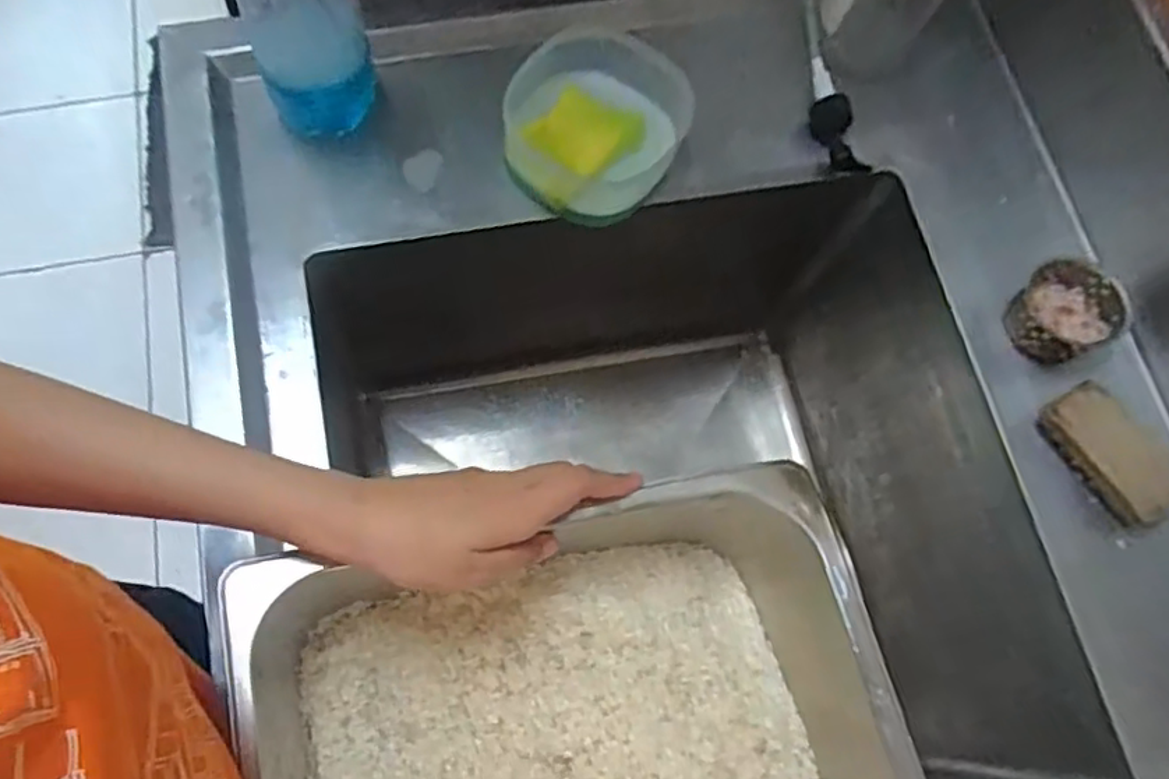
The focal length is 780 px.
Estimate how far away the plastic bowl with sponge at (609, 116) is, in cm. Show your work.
Edge pixels: (594, 30), (594, 225)
Actual size ≈ 15.2 cm
Size in the image = 225 − 30 = 195 px
Depth = focal length × actual size / size in the image = 780 × 15.2 / 195 = 60.8 cm
